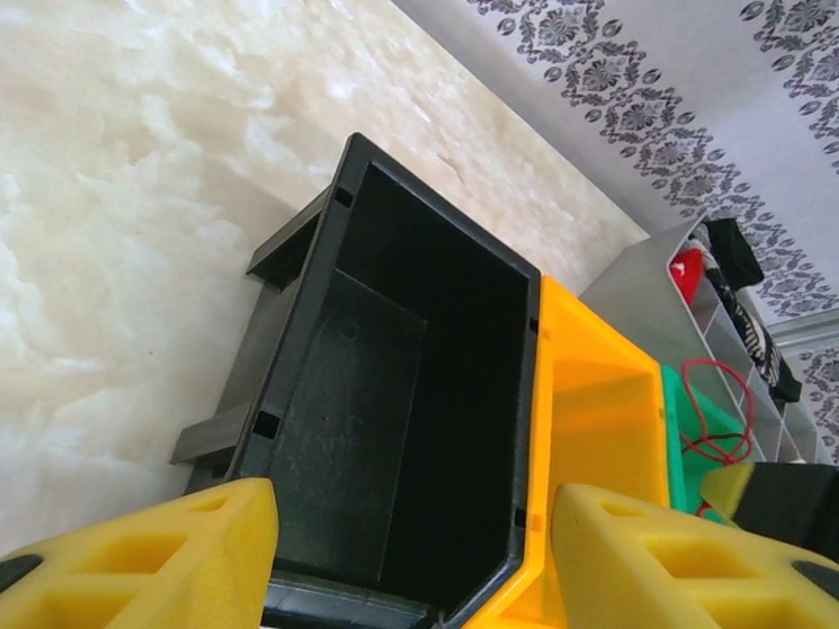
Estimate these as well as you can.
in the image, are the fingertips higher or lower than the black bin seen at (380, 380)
The fingertips are lower in the image.

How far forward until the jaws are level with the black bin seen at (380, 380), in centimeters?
That'd be 16.3cm.

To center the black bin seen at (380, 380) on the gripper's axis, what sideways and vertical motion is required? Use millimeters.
The alignment correction needed for the black bin seen at (380, 380) in the gripper's own frame is 18mm to the left and 78mm down.

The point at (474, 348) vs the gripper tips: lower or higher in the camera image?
In the camera image, the point at (474, 348) appears higher than the gripper tips.

